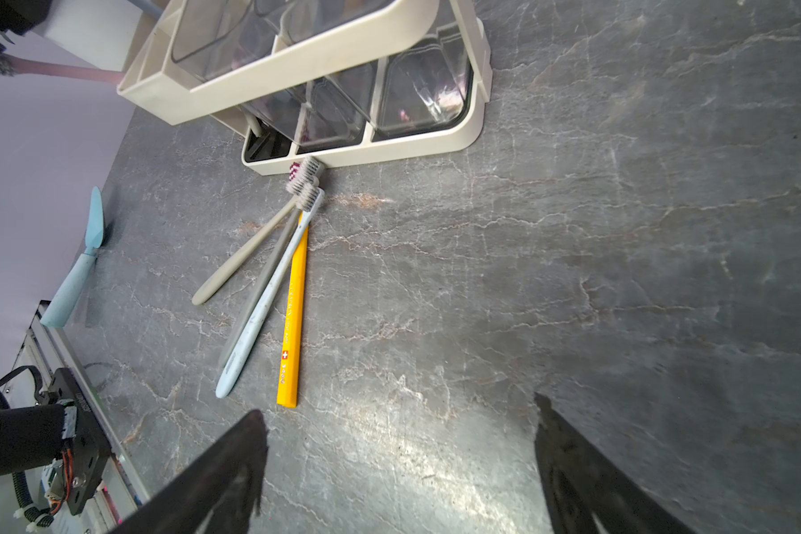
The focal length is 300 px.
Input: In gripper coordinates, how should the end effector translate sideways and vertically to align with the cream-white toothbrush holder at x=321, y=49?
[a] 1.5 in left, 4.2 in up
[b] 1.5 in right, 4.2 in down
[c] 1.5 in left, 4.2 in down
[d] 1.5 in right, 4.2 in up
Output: a
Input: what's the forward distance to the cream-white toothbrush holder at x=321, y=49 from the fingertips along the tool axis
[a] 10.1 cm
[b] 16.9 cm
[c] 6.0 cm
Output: a
